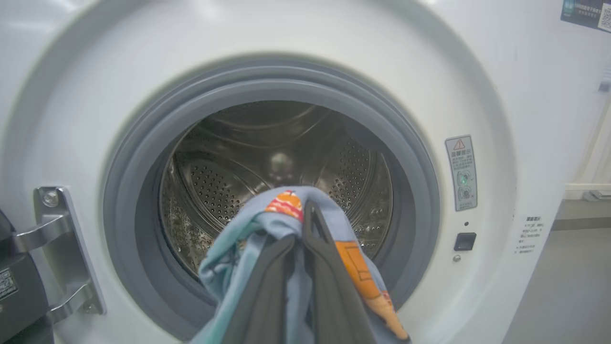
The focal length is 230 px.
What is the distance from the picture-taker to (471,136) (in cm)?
21.6

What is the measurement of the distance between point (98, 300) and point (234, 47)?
0.273 metres

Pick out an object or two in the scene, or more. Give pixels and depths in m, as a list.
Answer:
- washing machine [477,71]: 0.186 m

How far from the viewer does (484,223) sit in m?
0.248

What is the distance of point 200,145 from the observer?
1.605 ft

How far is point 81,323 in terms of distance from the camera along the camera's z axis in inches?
8.85

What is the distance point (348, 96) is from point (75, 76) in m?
0.207

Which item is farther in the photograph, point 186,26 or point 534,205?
point 534,205

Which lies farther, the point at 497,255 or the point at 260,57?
the point at 497,255

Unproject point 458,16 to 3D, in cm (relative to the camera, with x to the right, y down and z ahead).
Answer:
(11.7, -11.3, 17.0)

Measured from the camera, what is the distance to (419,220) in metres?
0.239

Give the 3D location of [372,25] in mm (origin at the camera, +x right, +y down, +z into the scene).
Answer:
(52, -108, 178)

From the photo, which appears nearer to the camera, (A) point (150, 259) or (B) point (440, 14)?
(B) point (440, 14)

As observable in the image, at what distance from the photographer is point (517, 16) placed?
0.173 meters

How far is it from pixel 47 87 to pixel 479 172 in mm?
376

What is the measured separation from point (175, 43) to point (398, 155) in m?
0.203

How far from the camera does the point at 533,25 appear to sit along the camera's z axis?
176 mm

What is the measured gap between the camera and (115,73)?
0.553ft
